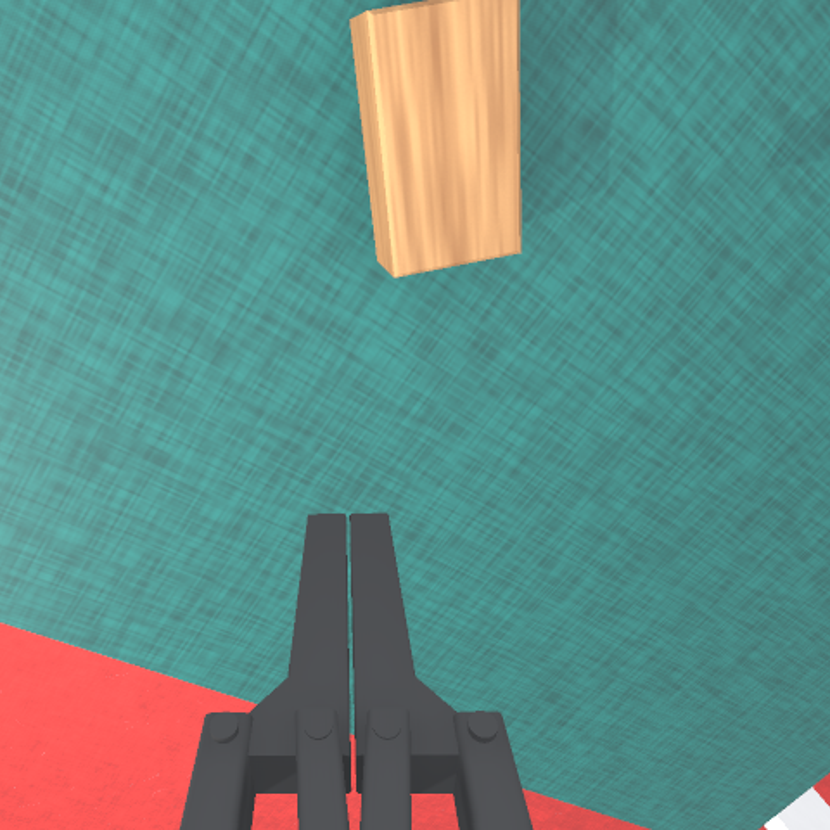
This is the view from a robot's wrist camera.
how much further does the gripper need to advance to be level with the block at pixel [441, 130]
Give it in cm.
=> 10.5
What distance is the point at [376, 75] from the camera at (cm)?
=> 19.0
Would a move to the left bring the gripper in line with the block at pixel [441, 130]?
=> nope
Operator check: the point at [725, 66] left or right of TCP?
=> right
What is the lateral distance, with direction, from the gripper tips to the point at [376, 75] (cm)?
=> right 0.8
